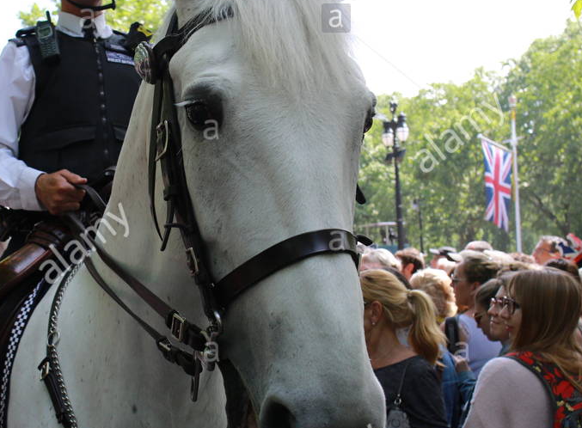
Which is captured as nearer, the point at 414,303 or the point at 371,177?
the point at 414,303

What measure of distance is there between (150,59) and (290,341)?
39.4 inches

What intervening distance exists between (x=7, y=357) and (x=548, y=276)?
254cm

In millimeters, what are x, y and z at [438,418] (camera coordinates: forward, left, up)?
(3719, -771, -1079)

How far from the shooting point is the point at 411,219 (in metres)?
48.8

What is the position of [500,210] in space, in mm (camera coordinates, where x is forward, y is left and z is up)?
(14676, -4122, 17)

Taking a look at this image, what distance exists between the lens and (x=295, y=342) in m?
1.55

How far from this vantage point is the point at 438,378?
395 centimetres

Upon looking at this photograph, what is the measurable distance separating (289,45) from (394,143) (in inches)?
473

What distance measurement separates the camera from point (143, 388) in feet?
7.14

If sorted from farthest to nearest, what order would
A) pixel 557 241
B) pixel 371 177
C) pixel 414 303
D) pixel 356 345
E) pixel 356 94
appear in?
pixel 371 177
pixel 557 241
pixel 414 303
pixel 356 94
pixel 356 345

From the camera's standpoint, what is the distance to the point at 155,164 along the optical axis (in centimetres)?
206

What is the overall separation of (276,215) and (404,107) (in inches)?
1517

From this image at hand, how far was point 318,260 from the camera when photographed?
64.3 inches

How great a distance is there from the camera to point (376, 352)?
3935 mm

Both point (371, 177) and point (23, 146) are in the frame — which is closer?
point (23, 146)

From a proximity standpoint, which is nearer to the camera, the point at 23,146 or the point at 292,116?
the point at 292,116

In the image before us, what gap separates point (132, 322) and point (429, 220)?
46.1 m

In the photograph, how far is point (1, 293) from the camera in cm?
291

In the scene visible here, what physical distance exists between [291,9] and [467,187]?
4314 cm

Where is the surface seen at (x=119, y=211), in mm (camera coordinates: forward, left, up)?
(2344, 587, 9)

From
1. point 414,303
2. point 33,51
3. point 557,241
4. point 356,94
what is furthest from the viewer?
point 557,241

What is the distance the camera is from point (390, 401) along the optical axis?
372cm
